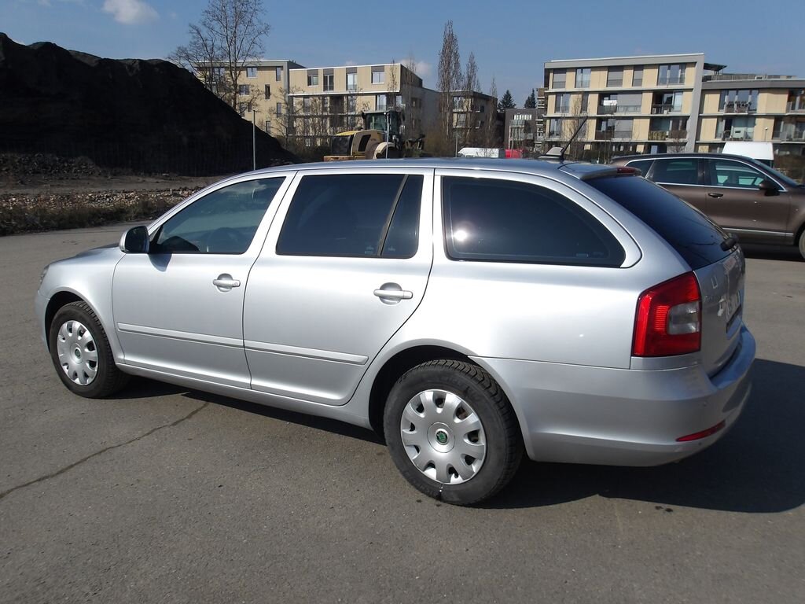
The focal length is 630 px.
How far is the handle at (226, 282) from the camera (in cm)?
312.7
